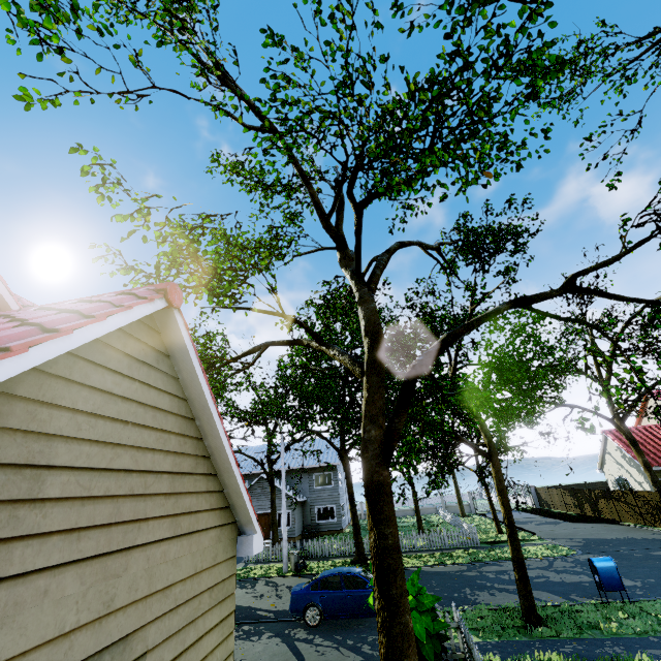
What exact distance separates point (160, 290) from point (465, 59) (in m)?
4.83

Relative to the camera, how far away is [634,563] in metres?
14.9

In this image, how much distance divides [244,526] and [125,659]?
276cm

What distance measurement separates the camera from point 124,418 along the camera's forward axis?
12.1ft

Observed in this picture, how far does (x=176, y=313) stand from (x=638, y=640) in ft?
44.0

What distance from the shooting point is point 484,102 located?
5414 millimetres

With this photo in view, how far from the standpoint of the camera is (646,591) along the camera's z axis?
1163 cm

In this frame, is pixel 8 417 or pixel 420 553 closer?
pixel 8 417

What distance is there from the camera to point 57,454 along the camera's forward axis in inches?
113

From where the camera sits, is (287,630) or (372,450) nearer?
(372,450)

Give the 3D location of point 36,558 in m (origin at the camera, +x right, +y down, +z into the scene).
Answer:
(-2.30, 1.79, 2.59)

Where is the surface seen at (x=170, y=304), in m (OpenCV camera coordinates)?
(-2.10, -0.35, 4.34)

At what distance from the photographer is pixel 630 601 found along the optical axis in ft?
34.3

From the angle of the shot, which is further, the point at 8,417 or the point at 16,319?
the point at 16,319

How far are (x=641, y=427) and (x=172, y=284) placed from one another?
4109 cm

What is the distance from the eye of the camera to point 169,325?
4516mm

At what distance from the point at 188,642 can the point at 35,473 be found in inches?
124

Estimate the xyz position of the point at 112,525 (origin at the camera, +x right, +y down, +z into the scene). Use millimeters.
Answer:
(-2202, 1963, 3332)

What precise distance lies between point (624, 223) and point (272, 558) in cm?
2627

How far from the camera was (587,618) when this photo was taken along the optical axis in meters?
9.98

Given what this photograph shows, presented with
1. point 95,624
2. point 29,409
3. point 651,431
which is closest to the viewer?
point 29,409

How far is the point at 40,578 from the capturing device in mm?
2605

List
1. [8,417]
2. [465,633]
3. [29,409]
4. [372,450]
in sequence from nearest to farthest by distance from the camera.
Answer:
1. [8,417]
2. [29,409]
3. [372,450]
4. [465,633]
